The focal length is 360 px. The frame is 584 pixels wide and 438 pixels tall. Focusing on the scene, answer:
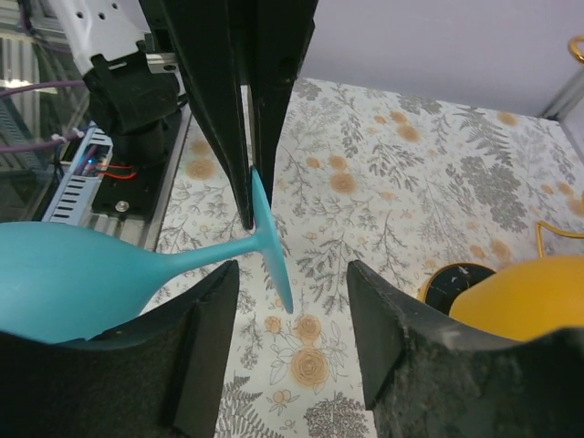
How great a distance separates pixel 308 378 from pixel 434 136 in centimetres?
46.2

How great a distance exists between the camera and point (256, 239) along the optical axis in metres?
0.175

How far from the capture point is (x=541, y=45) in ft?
2.125

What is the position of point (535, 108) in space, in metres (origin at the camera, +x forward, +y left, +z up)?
(0.758, -0.515, 0.247)

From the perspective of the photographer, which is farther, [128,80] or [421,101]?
[421,101]

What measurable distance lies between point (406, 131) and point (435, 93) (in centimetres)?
19.5

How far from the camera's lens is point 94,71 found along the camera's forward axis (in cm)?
33.7

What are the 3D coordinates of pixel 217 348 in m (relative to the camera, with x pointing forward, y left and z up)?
(0.112, 0.024, -0.039)

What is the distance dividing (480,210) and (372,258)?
211mm

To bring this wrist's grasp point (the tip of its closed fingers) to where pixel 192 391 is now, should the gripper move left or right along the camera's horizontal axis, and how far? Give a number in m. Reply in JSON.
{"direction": "left", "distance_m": 0.024}

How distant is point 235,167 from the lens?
15.7 centimetres

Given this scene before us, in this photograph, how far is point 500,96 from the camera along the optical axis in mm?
736

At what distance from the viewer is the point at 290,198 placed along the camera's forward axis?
0.487 metres

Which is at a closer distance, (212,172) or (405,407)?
(405,407)

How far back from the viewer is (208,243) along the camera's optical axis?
0.428 metres

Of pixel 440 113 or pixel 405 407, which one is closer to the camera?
pixel 405 407

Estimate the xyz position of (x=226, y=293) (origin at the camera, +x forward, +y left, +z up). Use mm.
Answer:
(125, 24, -25)

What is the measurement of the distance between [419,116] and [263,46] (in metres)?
0.582

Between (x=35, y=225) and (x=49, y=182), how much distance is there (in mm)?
973

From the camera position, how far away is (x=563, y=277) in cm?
19.6

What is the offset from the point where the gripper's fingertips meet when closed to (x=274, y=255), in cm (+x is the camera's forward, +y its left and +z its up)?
(0.7, 0.8, 0.5)

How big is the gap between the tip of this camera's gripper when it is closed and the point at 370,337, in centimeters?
5.0

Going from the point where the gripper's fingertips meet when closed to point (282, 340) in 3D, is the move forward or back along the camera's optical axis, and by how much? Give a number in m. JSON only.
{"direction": "forward", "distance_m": 0.229}

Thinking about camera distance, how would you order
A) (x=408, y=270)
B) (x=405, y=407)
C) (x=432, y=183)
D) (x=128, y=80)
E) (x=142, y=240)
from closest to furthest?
1. (x=405, y=407)
2. (x=128, y=80)
3. (x=142, y=240)
4. (x=408, y=270)
5. (x=432, y=183)

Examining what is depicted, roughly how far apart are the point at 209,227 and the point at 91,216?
0.138 m

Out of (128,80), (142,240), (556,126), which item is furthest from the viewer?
(556,126)

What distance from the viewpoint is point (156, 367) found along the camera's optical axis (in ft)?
0.210
